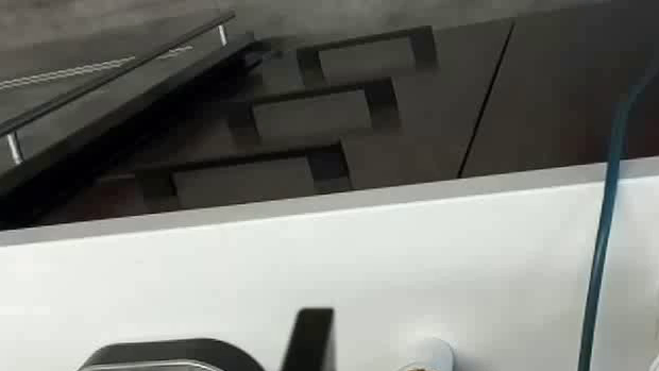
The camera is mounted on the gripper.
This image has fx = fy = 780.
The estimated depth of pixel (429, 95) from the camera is 94.5 cm.
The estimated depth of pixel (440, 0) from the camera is 141.7 cm.
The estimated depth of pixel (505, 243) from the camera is 59.6 cm.
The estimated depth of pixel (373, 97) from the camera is 98.0 cm.
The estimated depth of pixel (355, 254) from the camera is 63.7 cm.
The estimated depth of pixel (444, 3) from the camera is 141.8 cm.
